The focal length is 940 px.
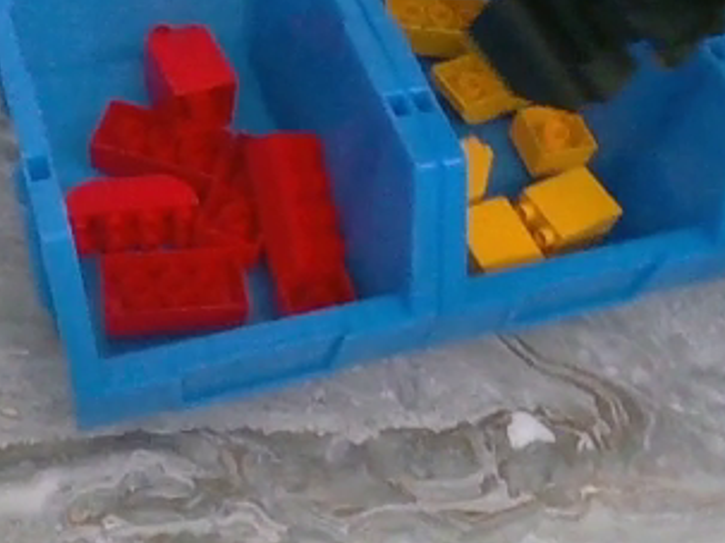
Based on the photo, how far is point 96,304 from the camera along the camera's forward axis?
41.7 centimetres

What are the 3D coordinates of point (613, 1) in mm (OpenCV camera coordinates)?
(87, -95, 347)

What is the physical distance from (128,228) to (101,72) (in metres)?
0.118

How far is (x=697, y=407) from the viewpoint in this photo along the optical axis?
0.464m

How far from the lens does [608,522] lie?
421 mm

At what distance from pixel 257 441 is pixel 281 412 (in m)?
0.018

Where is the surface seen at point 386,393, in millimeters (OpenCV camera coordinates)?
(10, 56, 433)

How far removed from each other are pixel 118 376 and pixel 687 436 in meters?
0.267

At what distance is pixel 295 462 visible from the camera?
0.406 meters

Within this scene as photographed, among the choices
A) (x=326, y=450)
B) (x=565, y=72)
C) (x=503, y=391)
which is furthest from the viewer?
(x=503, y=391)

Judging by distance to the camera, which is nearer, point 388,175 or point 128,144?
point 388,175

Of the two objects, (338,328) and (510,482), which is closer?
(338,328)

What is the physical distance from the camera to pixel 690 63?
1.464 ft

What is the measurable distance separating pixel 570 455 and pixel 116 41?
311mm

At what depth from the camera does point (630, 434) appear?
1.469ft

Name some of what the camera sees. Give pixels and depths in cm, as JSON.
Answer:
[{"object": "tray", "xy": [192, 386], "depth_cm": 36.9}, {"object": "bare desk", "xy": [264, 537], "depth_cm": 38.5}]

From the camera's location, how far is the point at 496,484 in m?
0.420

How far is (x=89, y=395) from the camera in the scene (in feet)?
1.128
